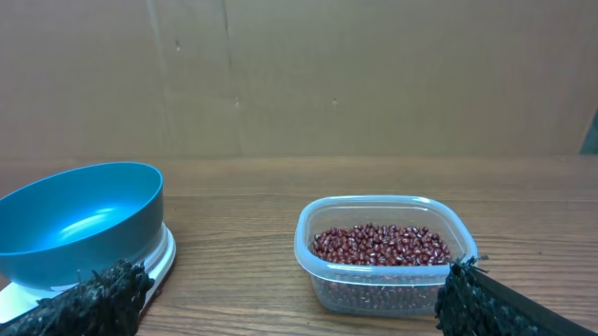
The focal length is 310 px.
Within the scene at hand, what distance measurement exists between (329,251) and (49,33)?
2.195 ft

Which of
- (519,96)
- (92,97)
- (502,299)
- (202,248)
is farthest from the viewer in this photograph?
(92,97)

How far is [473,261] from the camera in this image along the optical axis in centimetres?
25.4

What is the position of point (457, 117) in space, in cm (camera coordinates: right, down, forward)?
(30.5, -9.7, 59.4)

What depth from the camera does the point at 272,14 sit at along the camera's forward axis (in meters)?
0.541

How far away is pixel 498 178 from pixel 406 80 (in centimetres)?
23.5

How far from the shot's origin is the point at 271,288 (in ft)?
1.080

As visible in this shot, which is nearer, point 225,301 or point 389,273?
point 389,273

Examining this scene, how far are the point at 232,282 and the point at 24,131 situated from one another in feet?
2.164

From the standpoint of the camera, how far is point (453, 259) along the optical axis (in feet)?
0.943

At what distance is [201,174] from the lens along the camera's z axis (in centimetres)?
58.4

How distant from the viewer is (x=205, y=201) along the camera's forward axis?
0.495m

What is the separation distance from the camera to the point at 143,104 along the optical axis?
2.056 ft

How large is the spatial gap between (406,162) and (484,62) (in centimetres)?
22.3

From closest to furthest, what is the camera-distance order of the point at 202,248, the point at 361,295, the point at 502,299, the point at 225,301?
the point at 502,299 < the point at 361,295 < the point at 225,301 < the point at 202,248

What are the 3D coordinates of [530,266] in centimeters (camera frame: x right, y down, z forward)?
(25.6, 10.9, 34.0)

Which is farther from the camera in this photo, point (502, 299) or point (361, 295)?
point (361, 295)

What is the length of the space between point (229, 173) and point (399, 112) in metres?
0.347

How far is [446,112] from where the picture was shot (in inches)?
23.28

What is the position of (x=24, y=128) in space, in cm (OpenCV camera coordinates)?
(-60.1, -8.8, 66.6)

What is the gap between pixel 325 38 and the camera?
551 mm

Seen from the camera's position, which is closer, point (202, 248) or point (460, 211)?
point (202, 248)

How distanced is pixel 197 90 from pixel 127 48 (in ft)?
0.498
